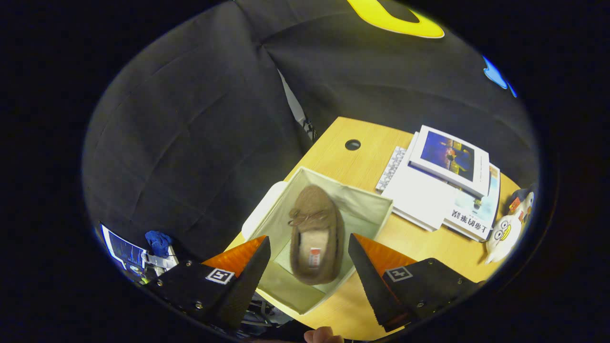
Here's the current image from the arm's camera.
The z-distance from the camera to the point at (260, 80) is 0.637 m.
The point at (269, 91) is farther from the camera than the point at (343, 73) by 0.227 m.
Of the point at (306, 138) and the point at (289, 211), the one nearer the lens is the point at (289, 211).
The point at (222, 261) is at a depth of 0.085 m.
